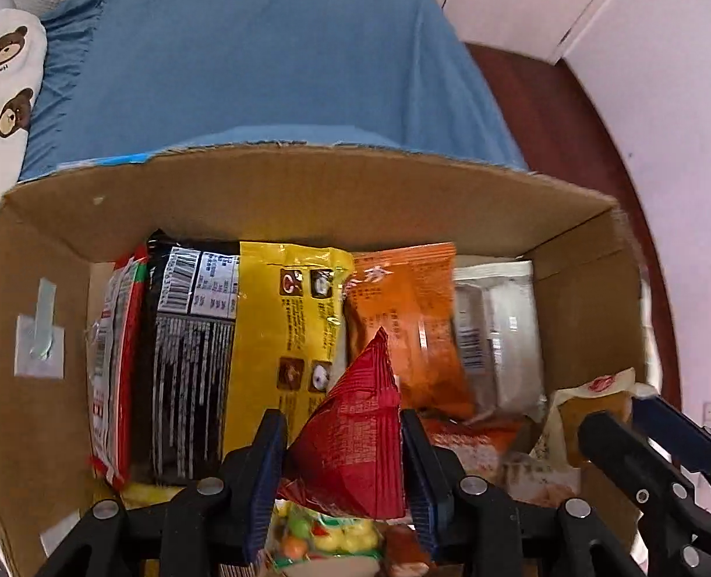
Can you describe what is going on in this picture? A dark gripper is holding a small packet over an open cardboard box filled with colourful packaged items. Behind the box is a surface covered with blue fabric, and a pale wall and a strip of dark reddish floor can be seen on the right.
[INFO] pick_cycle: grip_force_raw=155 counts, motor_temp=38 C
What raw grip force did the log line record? The log line recorded a raw grip force of 155 counts.
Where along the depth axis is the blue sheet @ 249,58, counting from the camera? 0.667m
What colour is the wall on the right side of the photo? The wall is a pale pinkish-lilac colour.
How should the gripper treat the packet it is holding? It should hold the packet gently but securely, so the thin wrapper doesn't burst and the contents aren't crushed.
